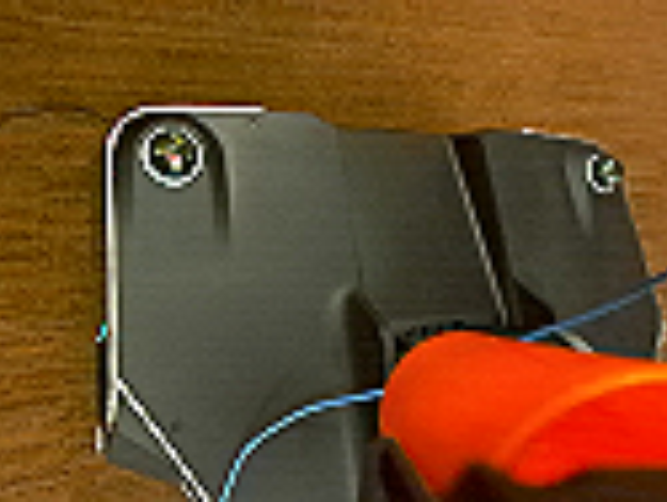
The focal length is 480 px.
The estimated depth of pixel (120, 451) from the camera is 40.5 cm.
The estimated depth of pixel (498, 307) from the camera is 56.2 cm.
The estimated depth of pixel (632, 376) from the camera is 13.7 cm.
